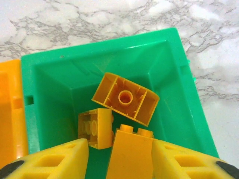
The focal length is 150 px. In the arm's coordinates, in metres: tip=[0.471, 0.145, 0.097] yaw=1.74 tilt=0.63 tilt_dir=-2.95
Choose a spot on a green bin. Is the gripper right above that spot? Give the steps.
Green bin: at (175, 74)
Going straight down, the gripper lands at: (120, 143)
Offset right in the picture ≈ 0.041 m
Offset up in the picture ≈ 0.051 m
Picture right, in the arm's axes = (cos(yaw), sin(yaw)) = (cos(1.74), sin(1.74)) = (-0.168, 0.986)
Picture up, in the arm's axes = (-sin(yaw), cos(yaw)) = (-0.986, -0.168)
Move = offset right × picture right + offset up × picture up = 0.041 × (-0.168, 0.986) + 0.051 × (-0.986, -0.168) = (-0.057, 0.032) m
Goal = tip + move = (0.471, 0.145) + (-0.057, 0.032) = (0.414, 0.177) m
Length of the move = √((-0.057)² + 0.032²) = 0.065 m
Lined up (within 0.02 m)? 0.065 ≥ 0.02, so no
